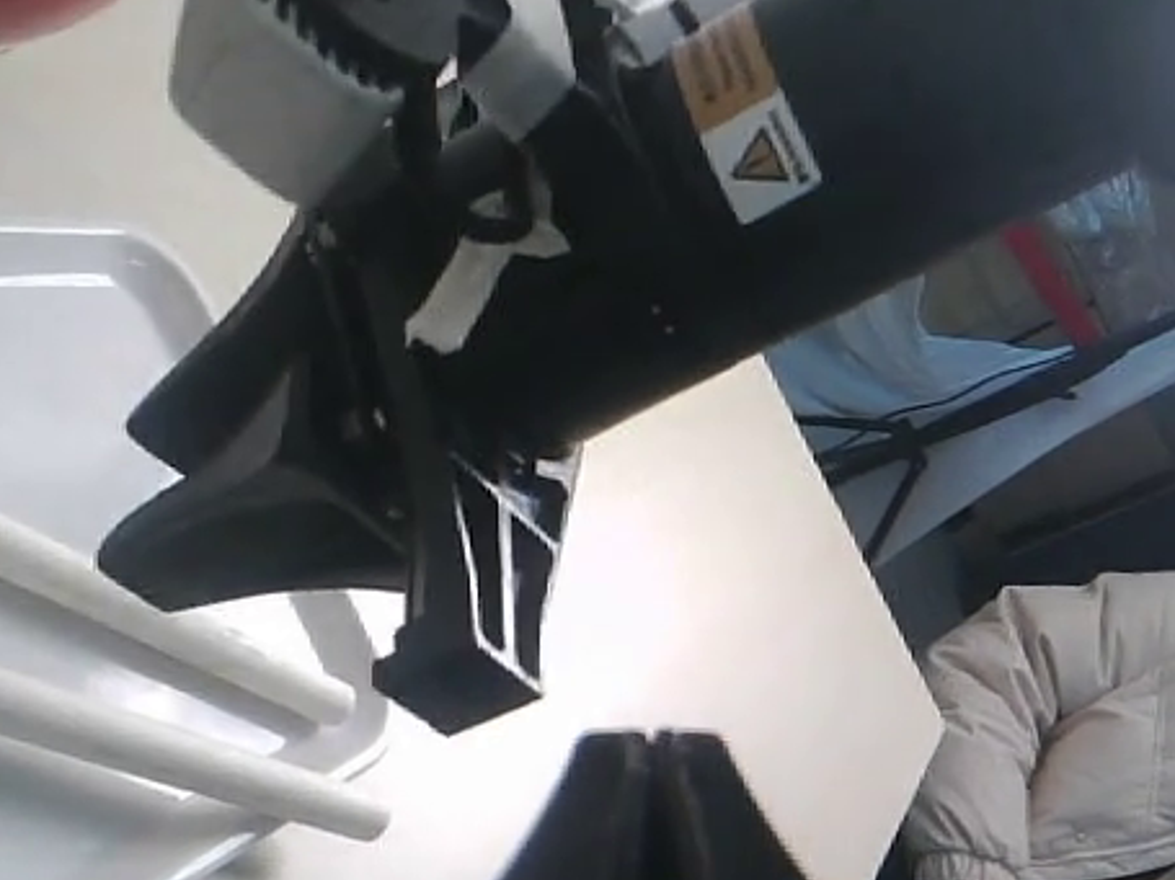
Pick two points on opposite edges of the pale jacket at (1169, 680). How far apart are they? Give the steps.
Actual span ≈ 28.8 cm
Edges: (1167, 574), (1174, 865)
Apparent span = sqrt((1174 - 1167)^2 + (865 - 574)^2) = 291 px
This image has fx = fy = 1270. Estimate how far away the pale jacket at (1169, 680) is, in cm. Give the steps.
Depth = focal length * actual span / apparent span = 1270 * 28.8 / 291 = 125.7 cm
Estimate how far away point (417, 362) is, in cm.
22.0
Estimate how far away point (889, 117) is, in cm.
19.8
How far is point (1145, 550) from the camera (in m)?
3.195
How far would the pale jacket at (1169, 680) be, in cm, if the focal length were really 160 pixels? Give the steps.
Depth = focal length * actual span / apparent span = 160 * 28.8 / 291 = 15.8 cm
